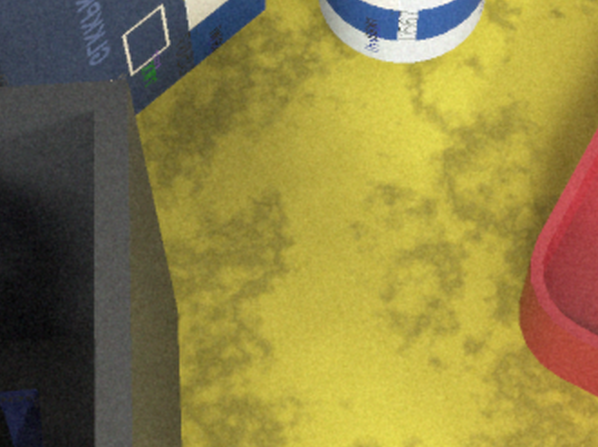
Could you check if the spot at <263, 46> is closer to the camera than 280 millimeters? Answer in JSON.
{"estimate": false}

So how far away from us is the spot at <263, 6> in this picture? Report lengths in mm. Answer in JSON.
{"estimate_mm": 655}

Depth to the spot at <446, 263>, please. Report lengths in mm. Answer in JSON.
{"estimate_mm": 612}

